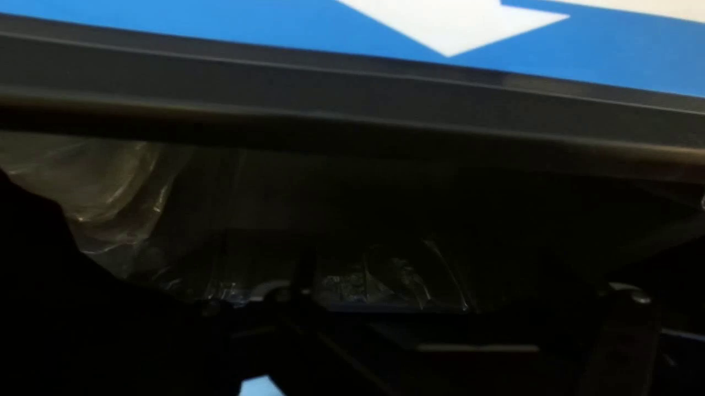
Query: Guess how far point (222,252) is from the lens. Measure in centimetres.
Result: Roughly 48 centimetres from the viewpoint.
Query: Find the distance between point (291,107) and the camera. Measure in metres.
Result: Somewhere near 0.12 metres.
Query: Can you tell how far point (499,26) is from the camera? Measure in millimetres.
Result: 140 millimetres, roughly.
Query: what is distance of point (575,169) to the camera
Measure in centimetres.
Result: I'd say 14 centimetres.
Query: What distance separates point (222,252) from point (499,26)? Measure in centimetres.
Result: 41 centimetres or so.
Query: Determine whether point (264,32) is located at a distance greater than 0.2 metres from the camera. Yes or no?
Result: No.
